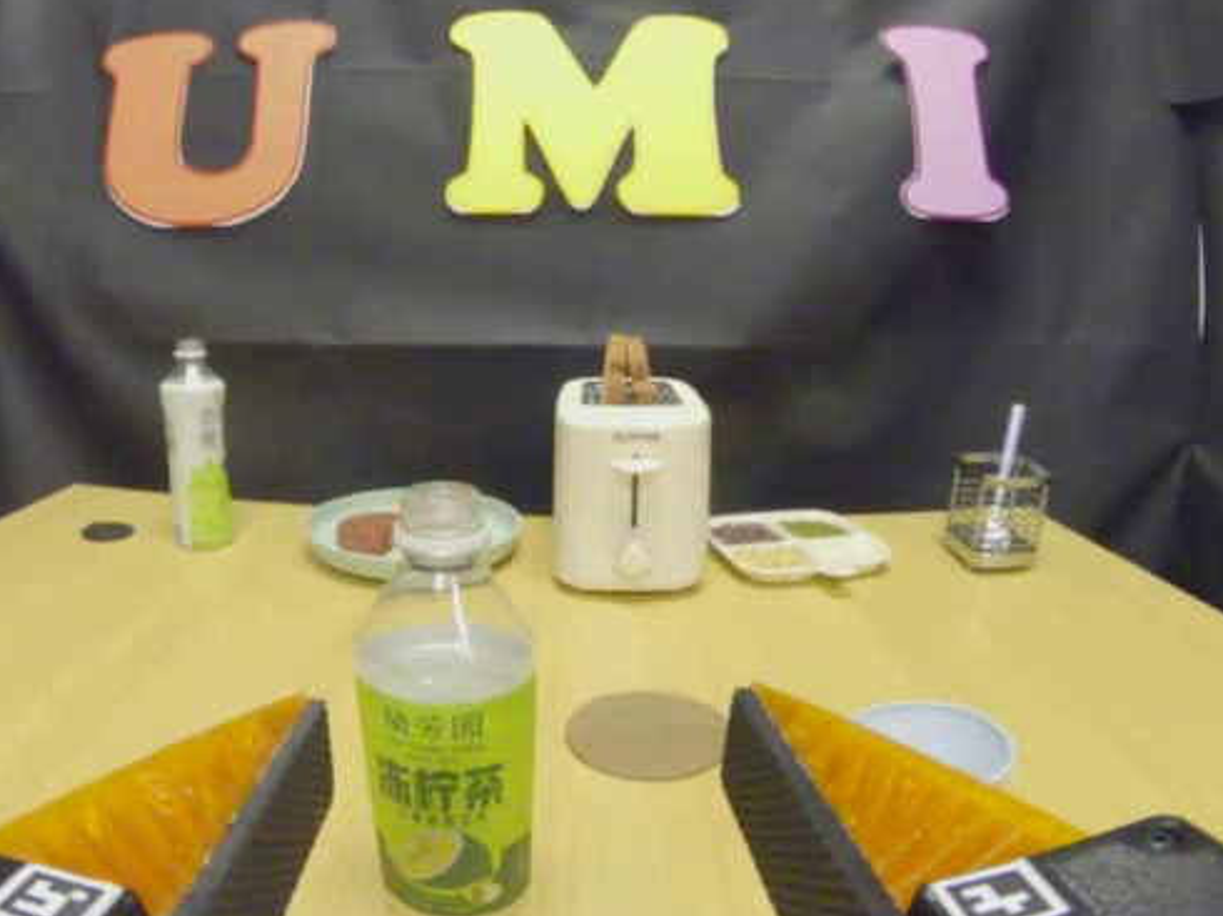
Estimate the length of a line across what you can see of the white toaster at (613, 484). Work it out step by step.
Real size ≈ 11.8 cm
Opposite edges: (555, 484), (710, 484)
Size in pixels = 710 − 555 = 155 px
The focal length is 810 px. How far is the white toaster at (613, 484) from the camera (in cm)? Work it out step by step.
Depth = focal length × real size / size in pixels = 810 × 11.8 / 155 = 61.7 cm
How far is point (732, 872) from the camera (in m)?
0.275
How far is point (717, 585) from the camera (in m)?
0.626
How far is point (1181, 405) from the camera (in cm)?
92.2
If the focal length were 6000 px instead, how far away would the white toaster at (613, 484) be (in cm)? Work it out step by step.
Depth = focal length × real size / size in pixels = 6000 × 11.8 / 155 = 456.8 cm
